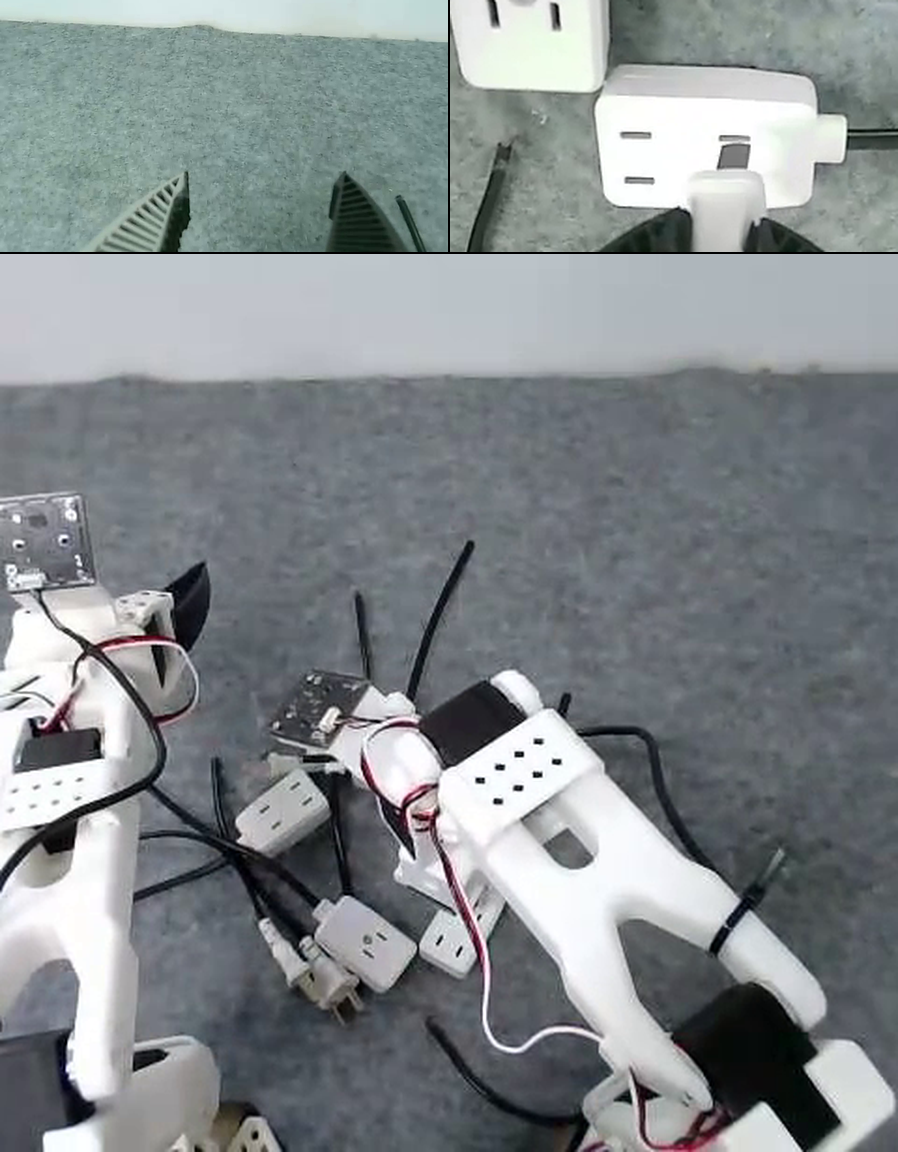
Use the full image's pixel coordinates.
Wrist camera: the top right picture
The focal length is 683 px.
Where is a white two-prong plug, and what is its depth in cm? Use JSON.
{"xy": [724, 196], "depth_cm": 13.3}
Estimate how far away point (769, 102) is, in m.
0.150
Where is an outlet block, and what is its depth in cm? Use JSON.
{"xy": [652, 131], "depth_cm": 15.2}
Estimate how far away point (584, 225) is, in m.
0.187
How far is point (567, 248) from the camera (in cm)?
19.1
